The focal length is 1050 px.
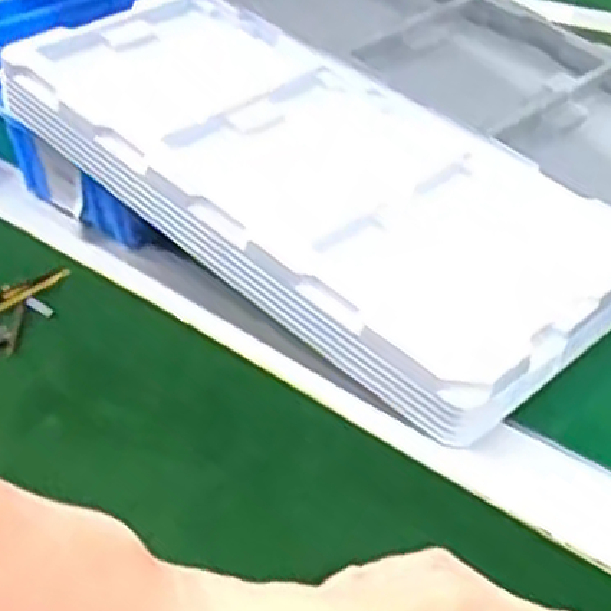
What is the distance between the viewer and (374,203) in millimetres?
486

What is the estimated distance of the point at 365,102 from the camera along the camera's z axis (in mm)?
554

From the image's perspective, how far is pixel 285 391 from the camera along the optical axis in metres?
0.475

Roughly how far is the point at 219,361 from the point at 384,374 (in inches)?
4.20

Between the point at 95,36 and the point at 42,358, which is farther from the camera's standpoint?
the point at 95,36

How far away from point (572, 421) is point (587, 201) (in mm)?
106

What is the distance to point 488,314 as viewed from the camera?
43.7cm

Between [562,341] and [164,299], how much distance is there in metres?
0.216

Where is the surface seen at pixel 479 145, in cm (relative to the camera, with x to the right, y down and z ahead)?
(8.7, -8.0, 52.5)

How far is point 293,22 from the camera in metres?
0.613

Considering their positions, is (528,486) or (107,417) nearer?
(528,486)

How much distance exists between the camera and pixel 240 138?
521mm

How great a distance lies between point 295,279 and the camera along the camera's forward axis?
17.75 inches

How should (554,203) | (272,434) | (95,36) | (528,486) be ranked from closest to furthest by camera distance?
(528,486)
(272,434)
(554,203)
(95,36)

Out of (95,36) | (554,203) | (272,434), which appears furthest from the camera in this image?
(95,36)

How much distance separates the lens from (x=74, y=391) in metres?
0.486

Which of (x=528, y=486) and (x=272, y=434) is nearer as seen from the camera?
(x=528, y=486)

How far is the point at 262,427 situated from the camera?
449 mm

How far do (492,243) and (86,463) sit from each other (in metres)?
0.202

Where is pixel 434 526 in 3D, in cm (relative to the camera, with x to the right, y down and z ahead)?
(4.8, 8.3, 38.9)

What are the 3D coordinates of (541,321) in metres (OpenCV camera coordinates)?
(0.099, 0.007, 0.436)

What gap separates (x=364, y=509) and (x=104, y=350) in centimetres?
17.2

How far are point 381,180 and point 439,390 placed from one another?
0.129 metres
